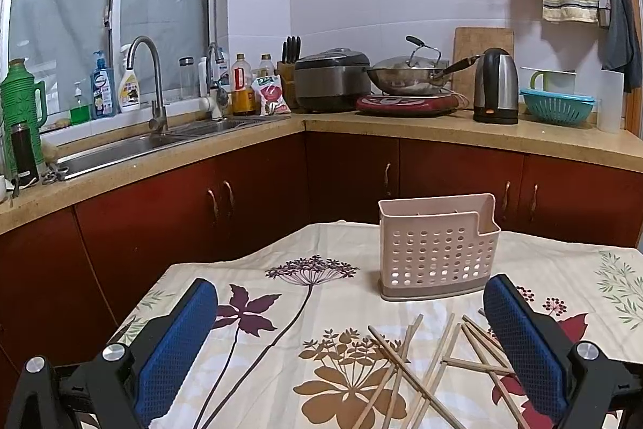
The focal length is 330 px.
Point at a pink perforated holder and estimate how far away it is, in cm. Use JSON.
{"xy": [440, 244], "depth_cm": 45.6}
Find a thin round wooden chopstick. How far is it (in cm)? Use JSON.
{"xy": [413, 379], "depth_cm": 33.9}
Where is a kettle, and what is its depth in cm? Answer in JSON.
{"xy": [496, 79], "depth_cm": 85.8}
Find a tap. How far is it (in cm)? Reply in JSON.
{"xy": [159, 113], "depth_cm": 106.9}
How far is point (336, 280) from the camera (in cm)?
54.9
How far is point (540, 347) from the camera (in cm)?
7.1
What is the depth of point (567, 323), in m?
0.384
